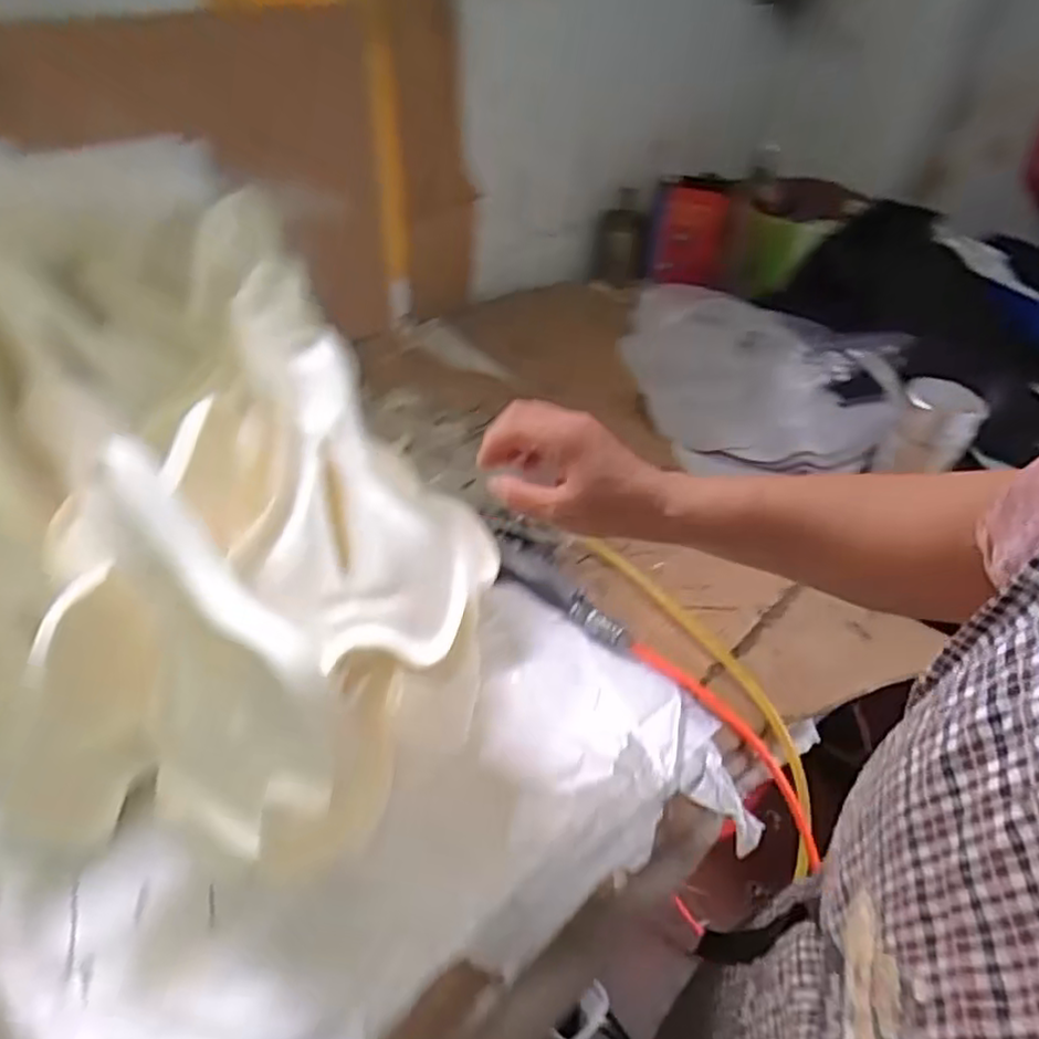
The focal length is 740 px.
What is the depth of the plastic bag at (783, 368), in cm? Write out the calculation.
Edge pixels: (620, 347), (896, 415)
True size: about 38.4 cm
Size in pixels = sqrt((896 - 620)^2 + (415 - 347)^2) = 284 px
Distance = focal length * true size / size in pixels = 740 * 38.4 / 284 = 100.1 cm
